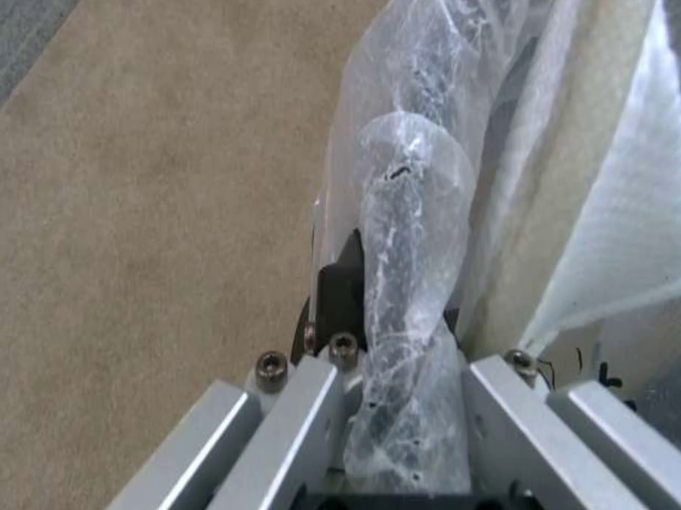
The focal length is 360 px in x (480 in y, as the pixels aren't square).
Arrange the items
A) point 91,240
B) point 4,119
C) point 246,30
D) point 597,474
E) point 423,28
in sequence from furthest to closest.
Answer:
point 246,30 → point 4,119 → point 91,240 → point 423,28 → point 597,474

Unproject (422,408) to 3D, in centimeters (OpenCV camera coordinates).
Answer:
(2.0, 2.8, 8.6)

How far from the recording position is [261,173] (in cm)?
54.2

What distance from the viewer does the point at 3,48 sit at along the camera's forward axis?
0.587 m

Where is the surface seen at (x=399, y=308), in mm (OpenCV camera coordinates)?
(16, 11, 94)

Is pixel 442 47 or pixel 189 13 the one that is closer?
pixel 442 47

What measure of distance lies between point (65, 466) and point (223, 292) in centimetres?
21.1

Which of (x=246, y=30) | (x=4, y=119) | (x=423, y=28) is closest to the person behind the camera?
(x=423, y=28)

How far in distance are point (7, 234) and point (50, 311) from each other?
0.396 ft

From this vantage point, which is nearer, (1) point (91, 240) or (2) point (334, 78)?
(1) point (91, 240)

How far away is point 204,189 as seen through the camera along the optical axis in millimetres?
517

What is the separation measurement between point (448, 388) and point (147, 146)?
57.2 cm

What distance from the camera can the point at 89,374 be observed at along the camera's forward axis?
0.397 metres

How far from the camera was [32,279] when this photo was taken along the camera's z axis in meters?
0.435

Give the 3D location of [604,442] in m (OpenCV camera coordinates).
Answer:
(0.053, 0.028, 0.071)

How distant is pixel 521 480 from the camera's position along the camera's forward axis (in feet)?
0.238

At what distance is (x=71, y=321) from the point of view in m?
0.418

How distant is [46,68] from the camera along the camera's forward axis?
0.579 m

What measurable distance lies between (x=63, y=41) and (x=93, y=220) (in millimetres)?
312

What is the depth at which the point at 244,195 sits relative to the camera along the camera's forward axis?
521 mm

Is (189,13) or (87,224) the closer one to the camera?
(87,224)

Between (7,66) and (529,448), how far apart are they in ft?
2.668

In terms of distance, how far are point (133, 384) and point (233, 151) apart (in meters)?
0.287
